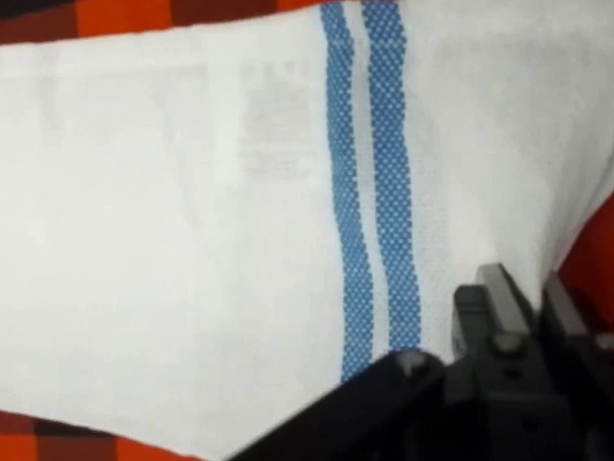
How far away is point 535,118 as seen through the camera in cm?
16.8

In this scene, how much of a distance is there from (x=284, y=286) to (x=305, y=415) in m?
0.11

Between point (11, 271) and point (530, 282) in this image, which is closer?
point (530, 282)

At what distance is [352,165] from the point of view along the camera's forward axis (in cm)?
19.6

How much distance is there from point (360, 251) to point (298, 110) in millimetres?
46

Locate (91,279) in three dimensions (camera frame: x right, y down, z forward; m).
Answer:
(-0.074, 0.017, 0.248)

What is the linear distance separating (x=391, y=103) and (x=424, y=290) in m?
0.05

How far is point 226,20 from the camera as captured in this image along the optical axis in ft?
0.76

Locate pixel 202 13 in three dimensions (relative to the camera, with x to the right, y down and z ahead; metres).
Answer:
(-0.034, -0.072, 0.234)

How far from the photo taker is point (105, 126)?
0.24 metres

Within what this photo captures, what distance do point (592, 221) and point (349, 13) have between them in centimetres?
8.9

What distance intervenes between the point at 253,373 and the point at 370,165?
3.10 inches

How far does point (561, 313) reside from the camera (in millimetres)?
138

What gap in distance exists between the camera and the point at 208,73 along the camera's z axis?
22.1 centimetres

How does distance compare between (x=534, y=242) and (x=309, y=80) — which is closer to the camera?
(x=534, y=242)

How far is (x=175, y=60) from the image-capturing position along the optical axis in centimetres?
22.8

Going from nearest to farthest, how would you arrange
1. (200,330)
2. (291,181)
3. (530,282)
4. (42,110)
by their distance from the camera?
(530,282)
(291,181)
(200,330)
(42,110)

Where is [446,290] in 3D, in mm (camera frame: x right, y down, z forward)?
(39, 17, 186)

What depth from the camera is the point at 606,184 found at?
165mm

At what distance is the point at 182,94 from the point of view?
226 mm

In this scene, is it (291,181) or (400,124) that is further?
(291,181)

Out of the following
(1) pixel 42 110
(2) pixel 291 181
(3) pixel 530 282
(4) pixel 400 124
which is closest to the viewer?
(3) pixel 530 282

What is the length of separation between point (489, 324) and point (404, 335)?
0.176ft
